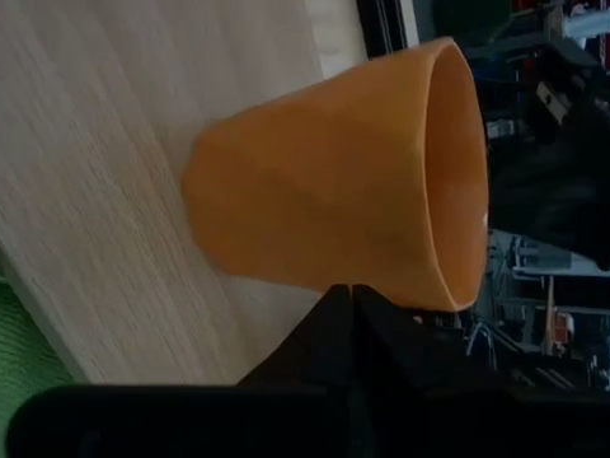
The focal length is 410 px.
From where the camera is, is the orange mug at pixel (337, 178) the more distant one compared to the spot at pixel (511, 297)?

no

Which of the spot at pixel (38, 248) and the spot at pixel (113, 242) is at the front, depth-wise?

spot at pixel (38, 248)

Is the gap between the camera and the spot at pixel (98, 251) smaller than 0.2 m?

yes

